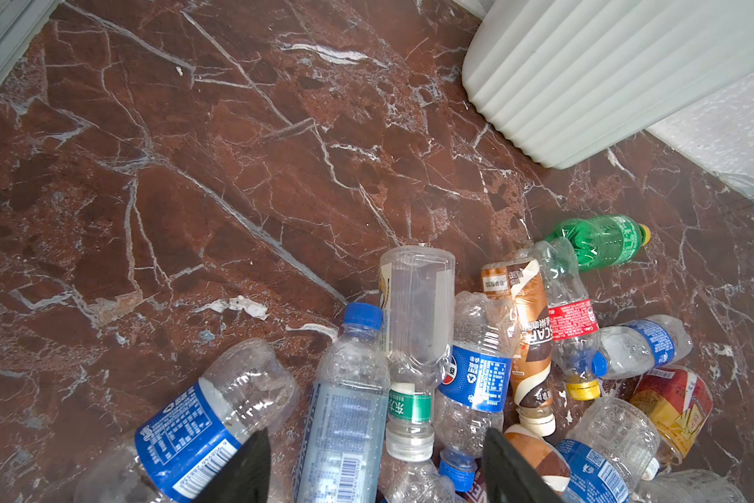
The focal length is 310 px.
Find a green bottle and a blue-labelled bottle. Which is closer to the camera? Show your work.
Green bottle: pixel (607, 238), depth ≈ 35.5 cm
Blue-labelled bottle: pixel (342, 440), depth ≈ 21.4 cm
Comparison: 21.4 < 35.5
Answer: blue-labelled bottle
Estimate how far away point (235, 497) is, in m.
0.072
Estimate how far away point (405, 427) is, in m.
0.251
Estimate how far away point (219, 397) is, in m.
0.191
